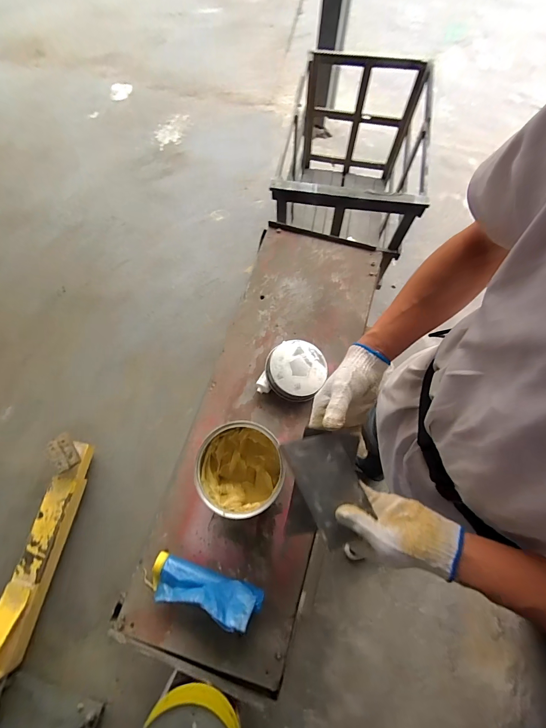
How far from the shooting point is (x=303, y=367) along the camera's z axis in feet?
2.35

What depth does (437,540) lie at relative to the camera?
0.35 m

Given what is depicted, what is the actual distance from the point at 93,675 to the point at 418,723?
1103 millimetres

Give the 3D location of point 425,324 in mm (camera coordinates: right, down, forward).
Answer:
(211, -55, 445)

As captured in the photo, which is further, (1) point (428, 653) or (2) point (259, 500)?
(1) point (428, 653)

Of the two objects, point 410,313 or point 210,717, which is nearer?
point 410,313

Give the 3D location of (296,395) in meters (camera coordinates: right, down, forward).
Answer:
(0.050, 0.067, 0.690)

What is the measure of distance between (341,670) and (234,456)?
1065mm

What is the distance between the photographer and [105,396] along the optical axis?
4.616 feet

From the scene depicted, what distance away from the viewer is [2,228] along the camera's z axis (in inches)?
63.43

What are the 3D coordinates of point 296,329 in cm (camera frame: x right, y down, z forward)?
(5.7, -8.4, 79.4)

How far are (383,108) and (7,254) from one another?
219.1 centimetres

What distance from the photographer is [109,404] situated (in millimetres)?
1393

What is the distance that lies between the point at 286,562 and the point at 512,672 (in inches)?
42.08

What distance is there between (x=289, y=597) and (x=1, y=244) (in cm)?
199.2

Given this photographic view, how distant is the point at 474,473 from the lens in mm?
350

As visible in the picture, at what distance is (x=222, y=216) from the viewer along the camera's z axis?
1.68 metres

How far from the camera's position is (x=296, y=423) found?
2.347ft

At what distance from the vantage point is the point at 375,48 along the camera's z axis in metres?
2.07

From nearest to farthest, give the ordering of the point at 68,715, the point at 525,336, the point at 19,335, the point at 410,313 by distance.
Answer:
1. the point at 525,336
2. the point at 410,313
3. the point at 68,715
4. the point at 19,335

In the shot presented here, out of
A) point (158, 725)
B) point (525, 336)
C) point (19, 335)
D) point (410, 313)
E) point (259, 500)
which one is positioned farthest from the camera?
point (19, 335)

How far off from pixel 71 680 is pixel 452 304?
5.396 feet
